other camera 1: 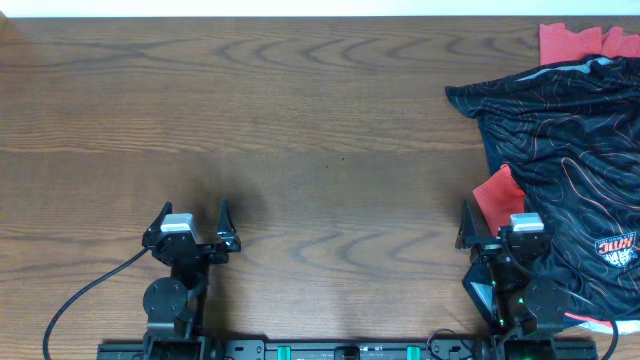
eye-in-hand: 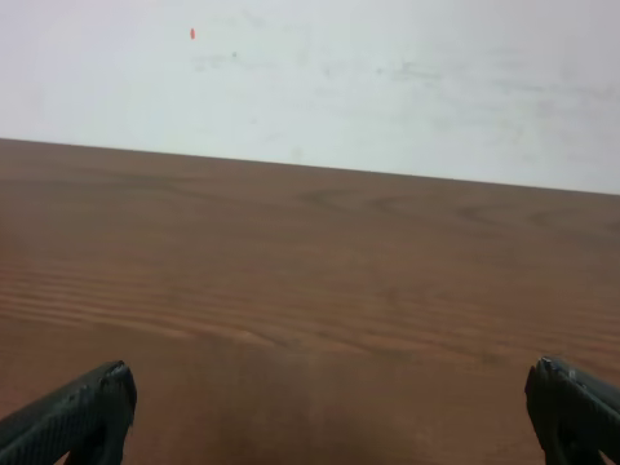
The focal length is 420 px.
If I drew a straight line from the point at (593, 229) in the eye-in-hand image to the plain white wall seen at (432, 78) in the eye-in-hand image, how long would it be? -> Best guess: 27.7 cm.
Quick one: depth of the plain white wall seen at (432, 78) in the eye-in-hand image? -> It's 52.8 cm away.
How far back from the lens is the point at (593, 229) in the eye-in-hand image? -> 50.0 cm, roughly.
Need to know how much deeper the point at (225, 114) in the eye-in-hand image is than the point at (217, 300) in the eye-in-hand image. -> The gap is 22.5 cm.
